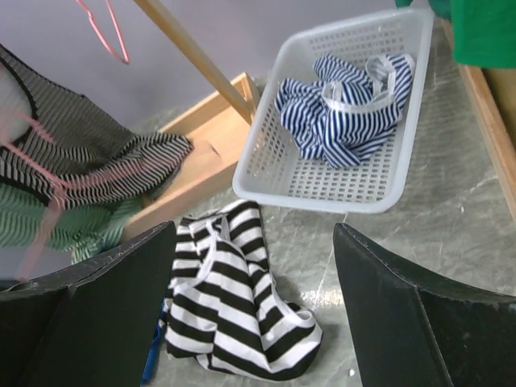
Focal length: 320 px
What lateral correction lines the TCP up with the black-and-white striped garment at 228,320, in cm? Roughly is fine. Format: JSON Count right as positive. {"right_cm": -5}
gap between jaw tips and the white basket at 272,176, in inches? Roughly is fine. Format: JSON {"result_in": 17}
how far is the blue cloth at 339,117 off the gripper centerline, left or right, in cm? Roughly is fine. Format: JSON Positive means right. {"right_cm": 12}
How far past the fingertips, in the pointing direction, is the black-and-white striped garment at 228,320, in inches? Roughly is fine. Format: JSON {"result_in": 3}
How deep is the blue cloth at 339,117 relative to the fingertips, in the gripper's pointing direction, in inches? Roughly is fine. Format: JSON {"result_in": 12}
